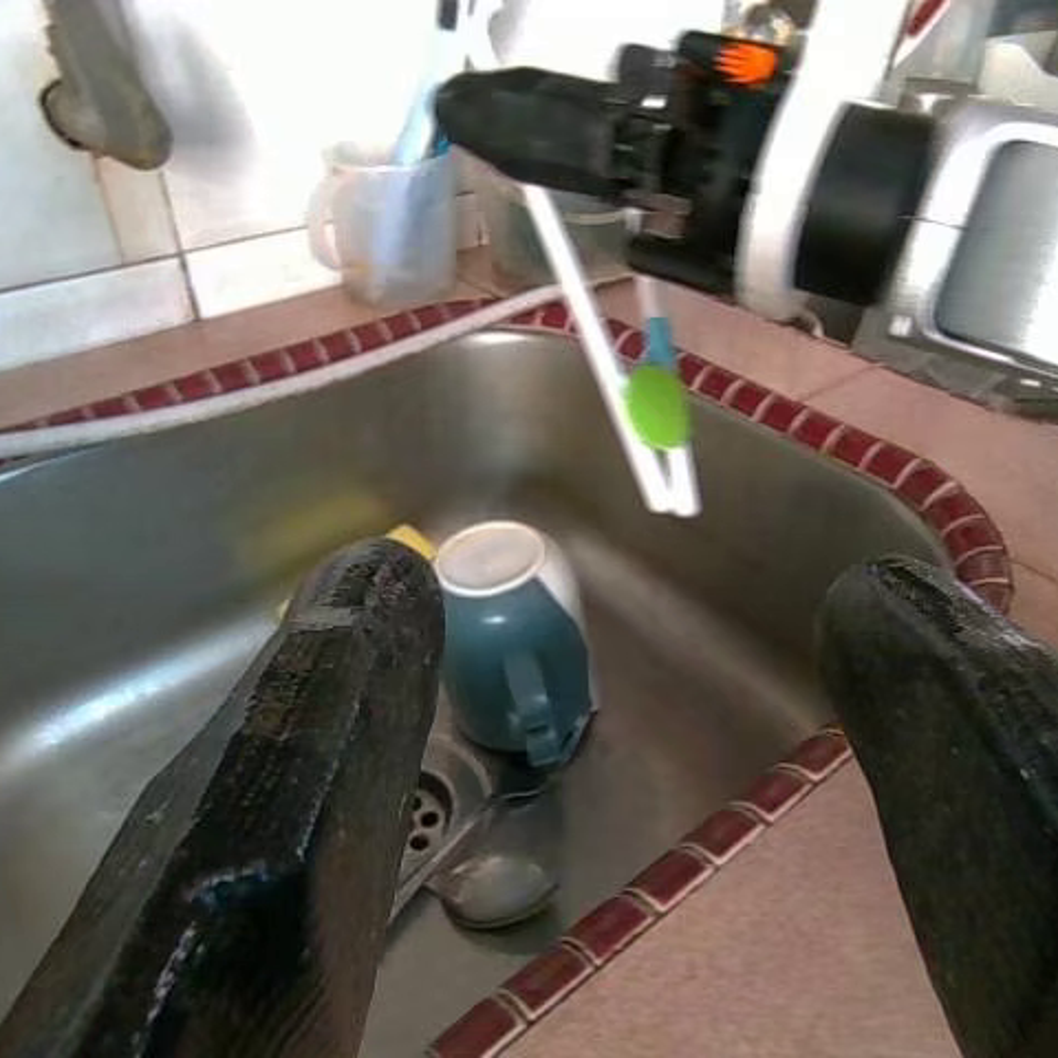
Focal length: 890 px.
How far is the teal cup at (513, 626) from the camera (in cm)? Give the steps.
Physical size: about 11.2 cm
Endpoints: (506, 523), (523, 754)
Size in the image = sqrt((523 - 506)^2 + (754 - 523)^2) = 232 px
Distance from the camera = focal length * physical size / size in the image = 890 * 11.2 / 232 = 43.0 cm
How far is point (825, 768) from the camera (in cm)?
24.1
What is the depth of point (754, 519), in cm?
44.2
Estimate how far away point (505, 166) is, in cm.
25.2
